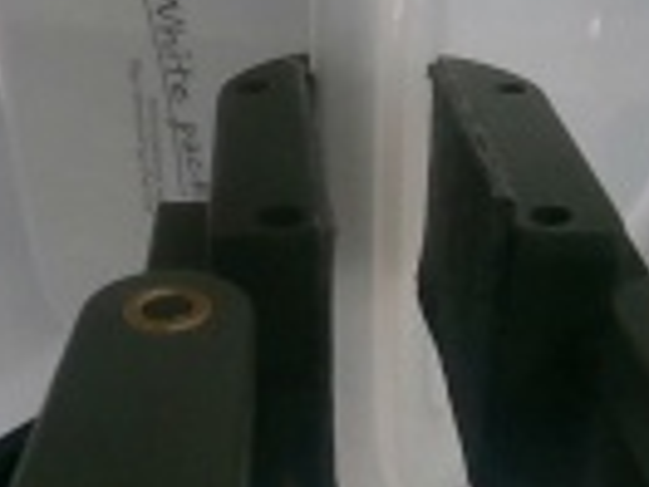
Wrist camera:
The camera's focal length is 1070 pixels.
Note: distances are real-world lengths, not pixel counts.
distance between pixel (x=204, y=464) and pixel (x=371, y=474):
2.9 in
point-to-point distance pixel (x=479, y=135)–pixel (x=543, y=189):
0.5 in
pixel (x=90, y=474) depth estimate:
2.4 in
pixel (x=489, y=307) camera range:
3.4 in
